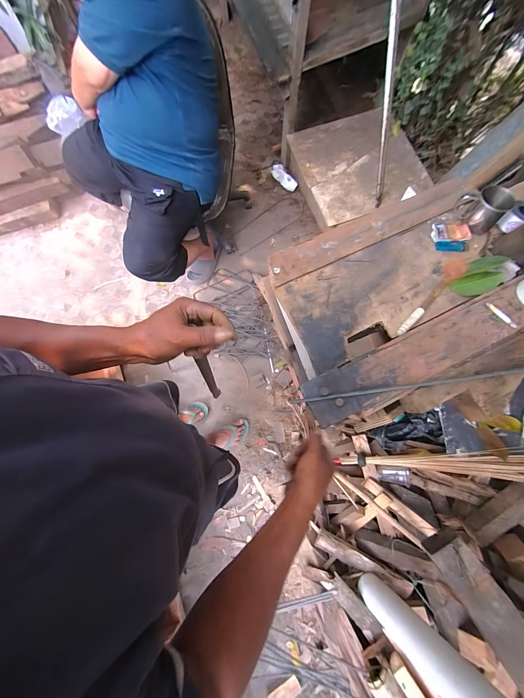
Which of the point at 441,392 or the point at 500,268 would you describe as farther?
the point at 500,268

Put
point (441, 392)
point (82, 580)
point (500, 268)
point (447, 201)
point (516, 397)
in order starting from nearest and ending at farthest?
point (82, 580), point (441, 392), point (500, 268), point (447, 201), point (516, 397)

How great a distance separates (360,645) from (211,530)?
0.69 metres

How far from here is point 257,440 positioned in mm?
1280

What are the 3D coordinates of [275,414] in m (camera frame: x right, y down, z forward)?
(0.069, 0.327, 1.295)

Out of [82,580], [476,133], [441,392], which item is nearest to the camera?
[82,580]

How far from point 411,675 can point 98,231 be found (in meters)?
2.33

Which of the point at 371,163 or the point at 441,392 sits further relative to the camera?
the point at 371,163

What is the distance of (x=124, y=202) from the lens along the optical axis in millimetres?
1243

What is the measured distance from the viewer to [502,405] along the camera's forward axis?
52.7 cm

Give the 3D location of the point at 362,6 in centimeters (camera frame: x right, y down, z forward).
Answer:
(42.3, -143.1, 114.4)

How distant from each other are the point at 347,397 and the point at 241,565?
13.16 inches

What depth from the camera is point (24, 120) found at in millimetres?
1612

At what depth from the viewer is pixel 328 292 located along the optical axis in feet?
2.15

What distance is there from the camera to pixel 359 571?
0.88 meters

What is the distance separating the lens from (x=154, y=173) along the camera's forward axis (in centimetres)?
97.9

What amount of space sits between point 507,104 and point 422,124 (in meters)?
0.38

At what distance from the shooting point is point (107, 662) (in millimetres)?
154

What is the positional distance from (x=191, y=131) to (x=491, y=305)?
3.430 ft

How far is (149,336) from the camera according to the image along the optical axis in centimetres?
32.8

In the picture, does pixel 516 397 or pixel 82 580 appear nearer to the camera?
pixel 82 580

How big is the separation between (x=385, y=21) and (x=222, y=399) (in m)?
1.71

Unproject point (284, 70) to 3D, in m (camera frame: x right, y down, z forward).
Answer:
(0.102, -1.246, 1.224)
